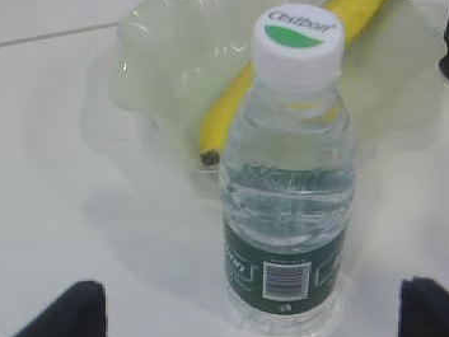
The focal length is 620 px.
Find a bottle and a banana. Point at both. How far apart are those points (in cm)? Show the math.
Bottle: at (286, 159), depth ≈ 24.0 cm
Banana: at (358, 4), depth ≈ 43.1 cm
Gap across the image ≈ 12.3 cm
Depth gap = 43.1 − 24.0 = 19.1 cm
Straight-line distance = √(gap across the image² + depth gap²) = √(12.3² + 19.1²) = 22.7 cm
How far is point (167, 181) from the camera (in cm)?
40.1
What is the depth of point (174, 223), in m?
0.378
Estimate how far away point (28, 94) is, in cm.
45.7
